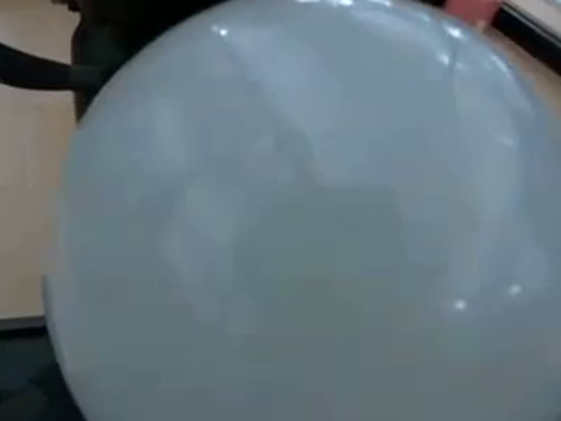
How far from the camera would you say the lightbulb seen at (325, 264) is?
Options: 34 mm | 57 mm

57 mm

the camera and the spot at pixel (129, 276) more than 40 mm apart?
Options: No | Yes

Yes

At what distance from the camera does the spot at pixel (560, 109) appear?
Options: 248 mm | 470 mm

470 mm

Find the distance between the spot at pixel (160, 362) and the camera.
Options: 59 mm | 110 mm | 32 mm | 17 mm

59 mm

Guess how far the spot at pixel (360, 323) is from the lens.
Options: 33 mm | 97 mm | 57 mm

57 mm

What's the distance from my viewpoint to the spot at pixel (246, 88)?
Options: 117 mm | 62 mm | 33 mm | 18 mm

62 mm

